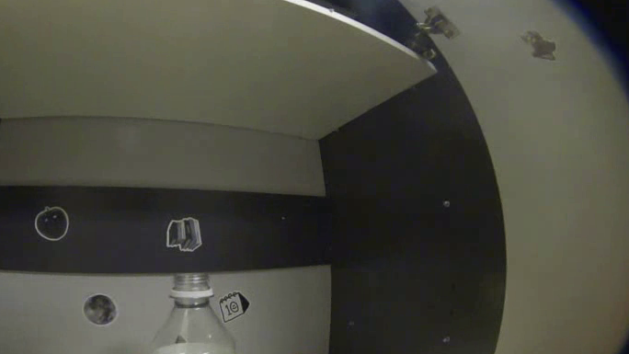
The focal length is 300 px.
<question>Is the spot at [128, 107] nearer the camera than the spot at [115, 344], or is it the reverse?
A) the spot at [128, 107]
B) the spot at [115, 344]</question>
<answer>B) the spot at [115, 344]</answer>
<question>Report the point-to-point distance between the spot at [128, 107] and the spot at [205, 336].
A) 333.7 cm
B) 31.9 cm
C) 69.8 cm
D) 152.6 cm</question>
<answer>B) 31.9 cm</answer>
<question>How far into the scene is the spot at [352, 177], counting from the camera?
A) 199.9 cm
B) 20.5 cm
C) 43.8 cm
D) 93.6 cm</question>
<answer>C) 43.8 cm</answer>
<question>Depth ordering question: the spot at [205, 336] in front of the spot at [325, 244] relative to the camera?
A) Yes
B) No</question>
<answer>A) Yes</answer>
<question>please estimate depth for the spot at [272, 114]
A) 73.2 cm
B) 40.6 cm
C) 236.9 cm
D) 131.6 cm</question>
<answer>B) 40.6 cm</answer>
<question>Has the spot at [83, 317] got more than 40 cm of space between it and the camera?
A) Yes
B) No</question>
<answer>B) No</answer>
